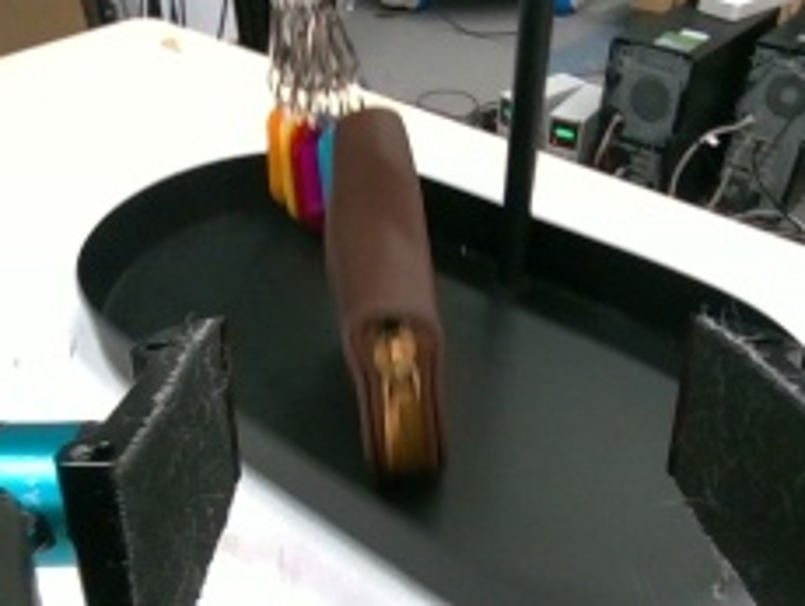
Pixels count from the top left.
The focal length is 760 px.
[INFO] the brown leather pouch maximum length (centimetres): 11.4
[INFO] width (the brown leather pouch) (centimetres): 2.6
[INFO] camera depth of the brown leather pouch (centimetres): 19.8
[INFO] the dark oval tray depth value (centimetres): 23.1
